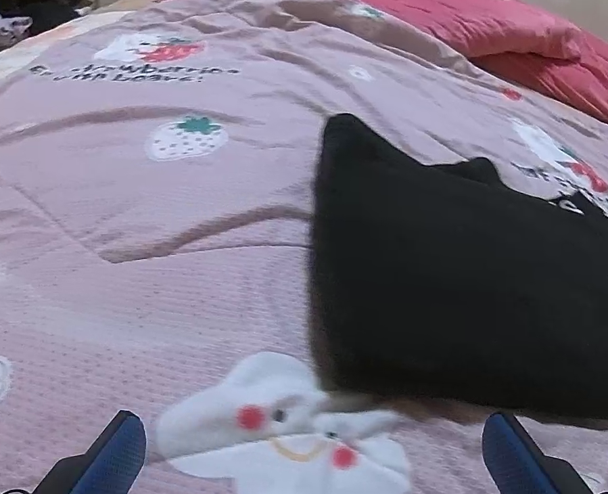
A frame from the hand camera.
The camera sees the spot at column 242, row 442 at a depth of 14.3 cm.
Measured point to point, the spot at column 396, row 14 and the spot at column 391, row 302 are 71.9 cm apart.
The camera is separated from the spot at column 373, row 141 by 28.9 cm.
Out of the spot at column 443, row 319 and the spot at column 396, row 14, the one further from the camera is the spot at column 396, row 14.
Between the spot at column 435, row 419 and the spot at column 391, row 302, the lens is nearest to the spot at column 435, row 419.
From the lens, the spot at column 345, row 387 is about 16.9 cm away.
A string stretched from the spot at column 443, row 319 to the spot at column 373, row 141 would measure 14.9 cm.
